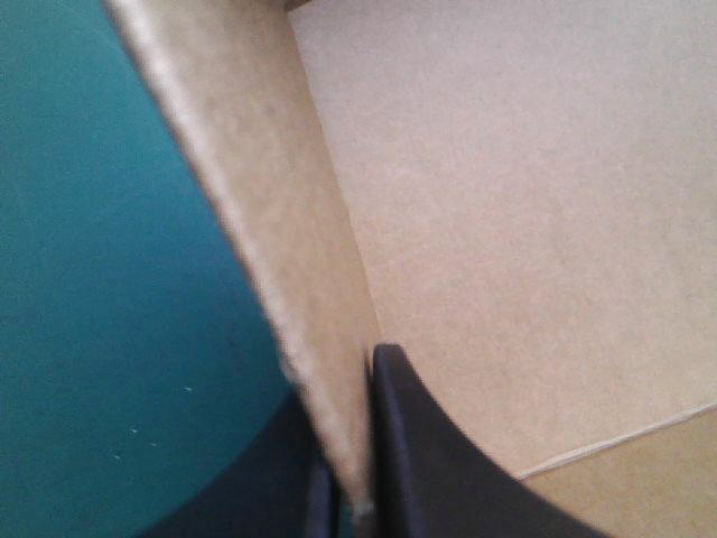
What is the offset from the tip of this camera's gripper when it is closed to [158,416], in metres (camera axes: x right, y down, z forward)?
(-0.088, 0.046, 0.128)

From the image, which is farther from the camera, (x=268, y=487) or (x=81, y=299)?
(x=81, y=299)

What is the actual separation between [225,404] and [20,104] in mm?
163

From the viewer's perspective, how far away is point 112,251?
0.250m

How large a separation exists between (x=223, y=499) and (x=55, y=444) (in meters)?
0.224

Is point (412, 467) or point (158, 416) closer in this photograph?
point (412, 467)

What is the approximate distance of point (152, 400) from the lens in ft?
0.814

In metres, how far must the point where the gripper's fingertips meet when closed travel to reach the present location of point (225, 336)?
0.142

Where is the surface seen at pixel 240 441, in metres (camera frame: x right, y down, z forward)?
(-0.051, 0.089, 0.248)

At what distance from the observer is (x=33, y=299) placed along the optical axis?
0.817ft

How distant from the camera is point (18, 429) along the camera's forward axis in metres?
0.248

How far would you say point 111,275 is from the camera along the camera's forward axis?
0.819ft

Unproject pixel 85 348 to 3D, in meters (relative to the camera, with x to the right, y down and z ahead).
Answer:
(-0.119, 0.047, 0.249)

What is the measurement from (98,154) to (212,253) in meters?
0.068

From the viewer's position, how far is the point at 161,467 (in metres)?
0.247

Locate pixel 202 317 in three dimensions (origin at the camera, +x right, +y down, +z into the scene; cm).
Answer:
(-6.8, 3.4, 24.9)

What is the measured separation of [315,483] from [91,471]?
22.1 cm

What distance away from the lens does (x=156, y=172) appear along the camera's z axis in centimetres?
25.1

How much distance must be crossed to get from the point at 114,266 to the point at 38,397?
0.219 ft

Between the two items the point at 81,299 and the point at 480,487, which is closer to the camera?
the point at 480,487

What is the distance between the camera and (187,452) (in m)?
0.247

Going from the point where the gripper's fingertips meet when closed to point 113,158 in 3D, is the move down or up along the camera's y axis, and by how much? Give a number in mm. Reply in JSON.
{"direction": "up", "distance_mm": 69}

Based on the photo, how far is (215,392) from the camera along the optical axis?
0.248 metres

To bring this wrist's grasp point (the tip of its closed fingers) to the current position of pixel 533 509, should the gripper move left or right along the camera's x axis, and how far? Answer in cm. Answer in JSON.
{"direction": "right", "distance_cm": 1.9}
